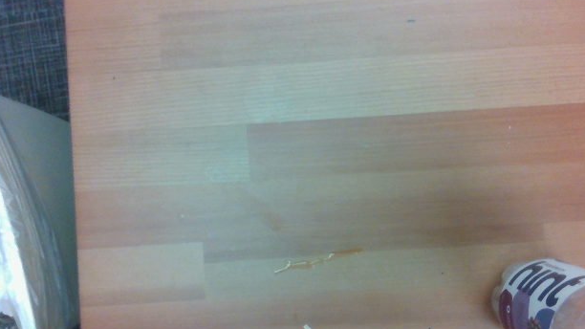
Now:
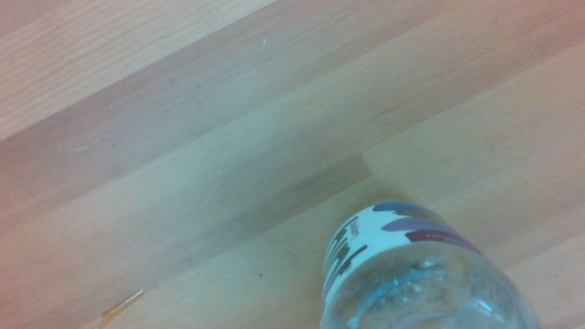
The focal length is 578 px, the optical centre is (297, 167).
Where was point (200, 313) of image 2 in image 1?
[392, 280]
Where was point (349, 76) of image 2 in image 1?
[554, 172]
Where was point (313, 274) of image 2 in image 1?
[476, 288]
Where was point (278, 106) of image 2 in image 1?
[500, 171]
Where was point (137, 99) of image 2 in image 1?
[412, 129]
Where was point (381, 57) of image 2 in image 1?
[581, 169]
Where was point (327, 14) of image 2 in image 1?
[556, 127]
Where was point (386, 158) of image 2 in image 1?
[557, 234]
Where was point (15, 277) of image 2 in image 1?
[289, 206]
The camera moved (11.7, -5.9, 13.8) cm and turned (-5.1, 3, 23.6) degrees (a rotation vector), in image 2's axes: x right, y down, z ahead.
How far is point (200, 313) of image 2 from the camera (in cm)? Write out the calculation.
Match in image 1: (392, 280)
Lens distortion: small
With the camera's turn undone = (392, 280) rotated by (5.1, -3, -23.6) degrees = (387, 188)
Shift in x = 387 - 200 = 187 px
Pixels from centre = 387 - 297 = 90 px
Depth = (focal length * move right - pixels from centre * move ahead) / shift = (578 * 11.7 - 90 * 13.8) / 187 = (6762.6 - 1242) / 187 = 5520.6 / 187 = 29.5 cm
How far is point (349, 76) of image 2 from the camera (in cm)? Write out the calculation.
Match in image 1: (554, 172)
Lens distortion: small
With the camera's turn undone = (554, 172) rotated by (5.1, -3, -23.6) degrees = (492, 26)
Shift in x = 492 - 349 = 143 px
Pixels from centre = 492 - 297 = 195 px
Depth = (focal length * move right - pixels from centre * move ahead) / shift = (578 * 11.7 - 195 * 13.8) / 143 = (6762.6 - 2691) / 143 = 4071.6 / 143 = 28.5 cm
